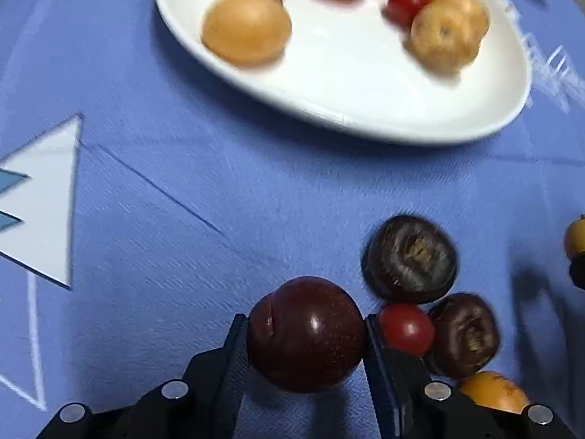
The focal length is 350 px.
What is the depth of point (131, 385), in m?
0.129
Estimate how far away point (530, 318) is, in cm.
17.9
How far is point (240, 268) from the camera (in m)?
0.152
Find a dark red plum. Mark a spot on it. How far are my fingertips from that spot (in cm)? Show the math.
Where the fingertips would meet: at (307, 326), depth ≈ 13.1 cm
Dark red plum: at (306, 332), depth ≈ 10.4 cm
Forward = object depth - fingertip depth = 10.4 - 13.1 = -2.7 cm
Right of the fingertips ≈ 0.0 cm
Down from the fingertips ≈ -0.5 cm
Total distance = √(forward² + right² + down²) = √((-2.7)² + 0.0² + (-0.5)²) = 2.7 cm
